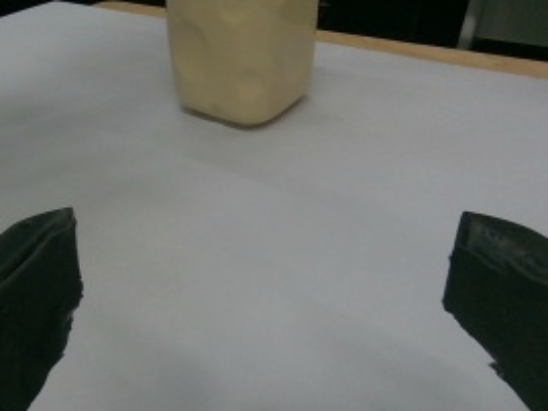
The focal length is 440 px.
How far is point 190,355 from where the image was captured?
16.8 cm

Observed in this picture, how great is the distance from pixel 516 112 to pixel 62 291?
1.101 ft

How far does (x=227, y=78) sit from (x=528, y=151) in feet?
0.62

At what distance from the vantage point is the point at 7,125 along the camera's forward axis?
1.025 ft

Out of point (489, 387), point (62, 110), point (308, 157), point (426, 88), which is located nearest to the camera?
point (489, 387)

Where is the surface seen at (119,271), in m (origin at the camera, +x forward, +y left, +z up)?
(0.201, 0.073, -0.031)

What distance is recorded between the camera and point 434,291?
0.20m

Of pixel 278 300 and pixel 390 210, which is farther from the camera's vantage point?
pixel 390 210

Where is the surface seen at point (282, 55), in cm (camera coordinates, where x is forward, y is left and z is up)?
(28.3, -0.4, 9.5)

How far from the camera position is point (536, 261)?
77 millimetres

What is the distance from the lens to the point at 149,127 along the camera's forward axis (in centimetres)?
31.0

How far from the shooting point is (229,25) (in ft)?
0.85

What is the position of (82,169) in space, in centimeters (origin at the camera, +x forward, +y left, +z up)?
(26.7, 12.1, 2.3)

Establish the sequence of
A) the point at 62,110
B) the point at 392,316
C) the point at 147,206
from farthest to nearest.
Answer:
the point at 62,110
the point at 147,206
the point at 392,316

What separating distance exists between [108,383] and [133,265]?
61 mm

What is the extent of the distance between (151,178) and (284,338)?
0.13m

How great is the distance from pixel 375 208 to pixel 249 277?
83 mm

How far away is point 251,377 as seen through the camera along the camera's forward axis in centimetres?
16.2

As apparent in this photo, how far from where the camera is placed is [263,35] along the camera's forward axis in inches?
10.39

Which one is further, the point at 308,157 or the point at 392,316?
the point at 308,157

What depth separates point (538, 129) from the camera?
31.1cm

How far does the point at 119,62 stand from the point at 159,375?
342 mm

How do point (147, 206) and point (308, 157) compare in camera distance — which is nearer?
point (147, 206)
